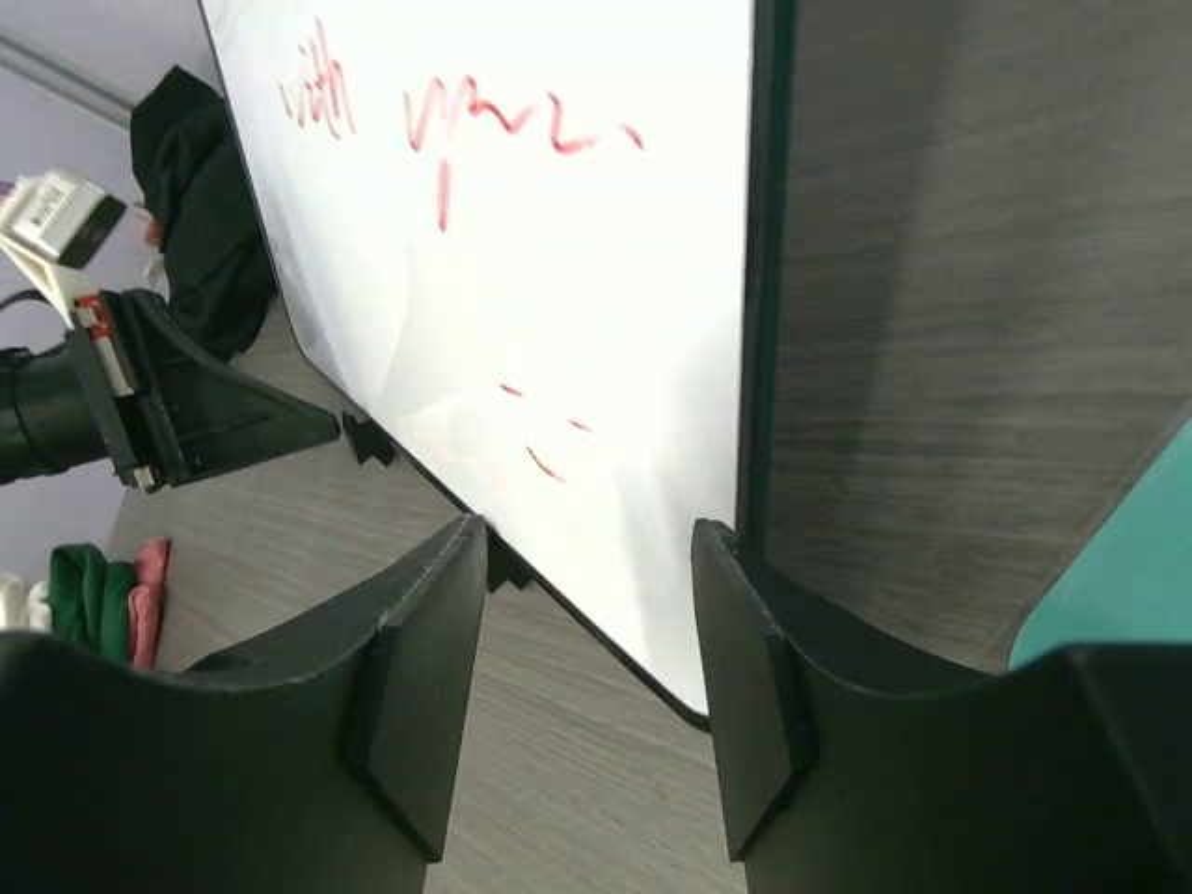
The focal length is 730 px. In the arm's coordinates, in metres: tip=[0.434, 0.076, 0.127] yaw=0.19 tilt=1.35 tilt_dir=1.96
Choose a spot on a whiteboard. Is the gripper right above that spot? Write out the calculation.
Whiteboard: at (498, 187)
Spot straight below the gripper: (825, 612)
Gap right in the image ≈ -0.027 m
Gap up in the image ≈ 0.102 m
Image right, in the arm's axes = (cos(yaw), sin(yaw)) = (cos(0.19), sin(0.19)) = (0.982, 0.189)
Image up, in the arm's axes = (-sin(yaw), cos(yaw)) = (-0.189, 0.982)
Move = gap right * image right + gap up * image up = -0.027 * (0.982, 0.189) + 0.102 * (-0.189, 0.982) = (-0.046, 0.095) m
New position = tip + move = (0.434, 0.076) + (-0.046, 0.095) = (0.388, 0.171) m
Distance to move = sqrt((-0.046)^2 + 0.095^2) = 0.106 m
Lined up (within 0.02 m)? 0.106 >= 0.02, so no
